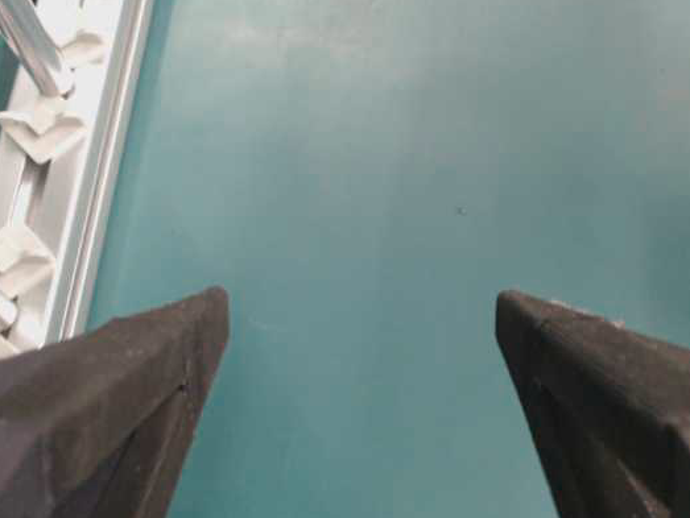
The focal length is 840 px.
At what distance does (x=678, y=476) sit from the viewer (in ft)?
0.317

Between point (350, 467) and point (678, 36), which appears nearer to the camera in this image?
point (350, 467)

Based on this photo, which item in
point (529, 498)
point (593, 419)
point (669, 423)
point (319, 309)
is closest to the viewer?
point (669, 423)

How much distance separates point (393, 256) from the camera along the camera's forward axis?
28.1cm

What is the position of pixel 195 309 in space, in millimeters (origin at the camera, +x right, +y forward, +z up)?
(-25, 143, -9)

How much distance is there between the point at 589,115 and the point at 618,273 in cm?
6.1

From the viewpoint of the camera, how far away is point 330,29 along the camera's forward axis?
318 millimetres

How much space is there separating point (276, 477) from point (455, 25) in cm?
17.8

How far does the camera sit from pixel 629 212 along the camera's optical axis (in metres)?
0.284

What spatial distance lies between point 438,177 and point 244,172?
0.068 metres

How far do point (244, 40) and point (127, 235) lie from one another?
8.8 cm

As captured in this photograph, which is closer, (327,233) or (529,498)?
(529,498)

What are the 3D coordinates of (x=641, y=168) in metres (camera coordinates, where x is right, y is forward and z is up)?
(0.102, 0.291, 0.031)

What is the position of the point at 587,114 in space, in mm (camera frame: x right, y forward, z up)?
(86, 300, 52)

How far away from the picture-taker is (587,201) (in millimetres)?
286

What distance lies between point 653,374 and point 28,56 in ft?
0.691

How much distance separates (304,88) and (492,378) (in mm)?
125

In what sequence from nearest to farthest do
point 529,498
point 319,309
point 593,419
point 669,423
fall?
point 669,423 < point 593,419 < point 529,498 < point 319,309

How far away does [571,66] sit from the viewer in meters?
0.308

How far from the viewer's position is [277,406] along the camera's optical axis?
0.262 meters

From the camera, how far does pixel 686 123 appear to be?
0.974 ft

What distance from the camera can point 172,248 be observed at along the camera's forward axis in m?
0.284

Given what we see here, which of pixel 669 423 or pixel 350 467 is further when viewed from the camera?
pixel 350 467
